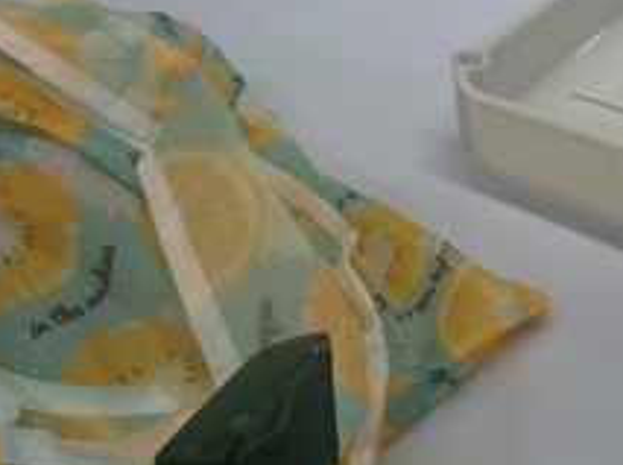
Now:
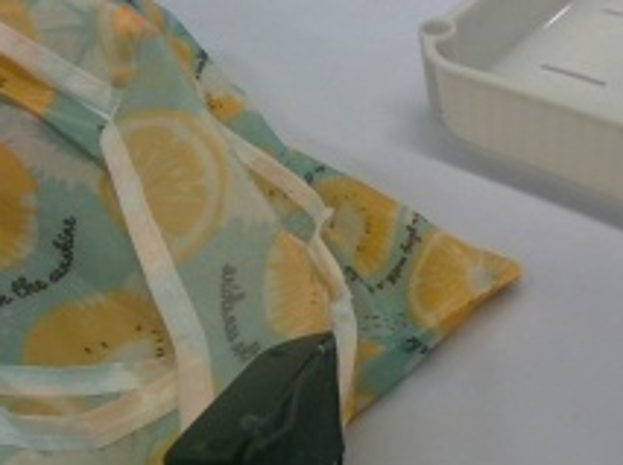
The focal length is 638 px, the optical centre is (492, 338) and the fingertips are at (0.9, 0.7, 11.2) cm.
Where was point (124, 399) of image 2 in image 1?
[161, 425]
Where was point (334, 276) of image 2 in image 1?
[365, 304]
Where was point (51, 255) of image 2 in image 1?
[89, 282]
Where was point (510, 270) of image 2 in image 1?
[538, 302]
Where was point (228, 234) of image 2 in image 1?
[267, 268]
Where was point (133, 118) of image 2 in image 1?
[173, 150]
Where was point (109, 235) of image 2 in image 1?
[146, 262]
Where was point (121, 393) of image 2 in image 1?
[159, 416]
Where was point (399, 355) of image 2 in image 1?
[426, 386]
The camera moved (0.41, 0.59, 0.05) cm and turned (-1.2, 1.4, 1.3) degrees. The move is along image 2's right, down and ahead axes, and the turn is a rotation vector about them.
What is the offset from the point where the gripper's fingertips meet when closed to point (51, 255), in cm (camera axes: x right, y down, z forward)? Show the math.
In image 1: (89, 282)
Lens distortion: small
Corrected for the turn = (89, 282) rotated by (1.2, -1.4, -1.3) degrees = (65, 277)
Parallax in y = 277 - 255 = 22 px
Pixels from centre = 277 - 338 = -61 px
Depth = (focal length * move down - pixels from centre * move ahead) / parallax = (638 * 0.59 - (-61) * 0.05) / 22 = (376.42 - (-3.05)) / 22 = 379.47 / 22 = 17.2 cm
Right of the camera = (x - centre x) * depth / focal length = (51 - 492) * 17.2 / 638 = -11.9 cm
Down from the camera = (y - centre y) * depth / focal length = (255 - 338) * 17.2 / 638 = -2.2 cm
Offset = (right, down, depth) - fingertips = (-11.9, -2.2, 17.2) - (0.9, 0.7, 11.2) = (-12.8, -2.9, 6.0) cm
If I closed now, would that point be between the fingertips? no
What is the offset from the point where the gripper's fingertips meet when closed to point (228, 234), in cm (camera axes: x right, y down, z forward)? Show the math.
In image 1: (267, 268)
Lens distortion: small
Corrected for the turn = (267, 268) rotated by (1.2, -1.4, -1.3) degrees = (247, 259)
Parallax in y = 259 - 234 = 25 px
Pixels from centre = 259 - 338 = -79 px
Depth = (focal length * move down - pixels from centre * move ahead) / parallax = (638 * 0.59 - (-79) * 0.05) / 25 = (376.42 - (-3.95)) / 25 = 380.37 / 25 = 15.2 cm
Right of the camera = (x - centre x) * depth / focal length = (228 - 492) * 15.2 / 638 = -6.3 cm
Down from the camera = (y - centre y) * depth / focal length = (234 - 338) * 15.2 / 638 = -2.5 cm
Offset = (right, down, depth) - fingertips = (-6.3, -2.5, 15.2) - (0.9, 0.7, 11.2) = (-7.2, -3.2, 4.0) cm
If I closed now, would that point be between the fingertips? no
